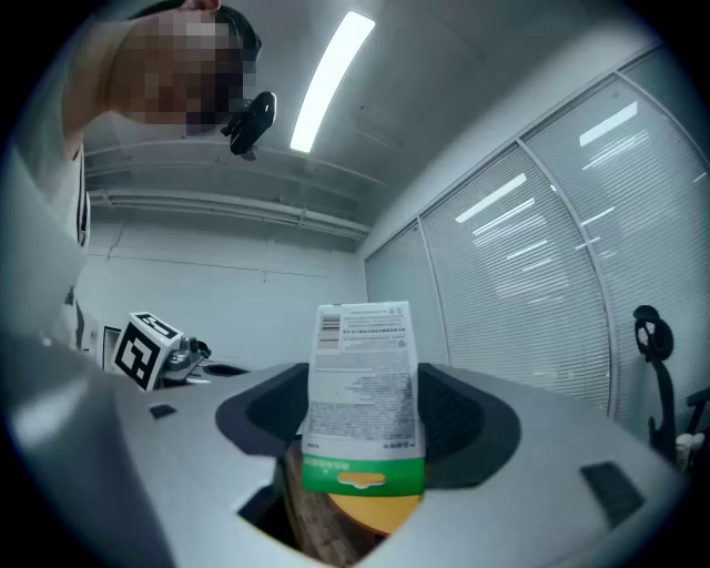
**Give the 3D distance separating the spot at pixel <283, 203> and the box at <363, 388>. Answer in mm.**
2641

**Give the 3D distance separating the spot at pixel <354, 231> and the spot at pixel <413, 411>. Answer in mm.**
2582

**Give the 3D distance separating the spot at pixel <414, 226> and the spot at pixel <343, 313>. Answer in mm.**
1860

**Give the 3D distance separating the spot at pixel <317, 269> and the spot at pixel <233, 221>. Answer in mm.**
1454

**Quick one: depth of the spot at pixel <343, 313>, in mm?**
115

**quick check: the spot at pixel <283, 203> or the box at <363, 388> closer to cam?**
box at <363, 388>

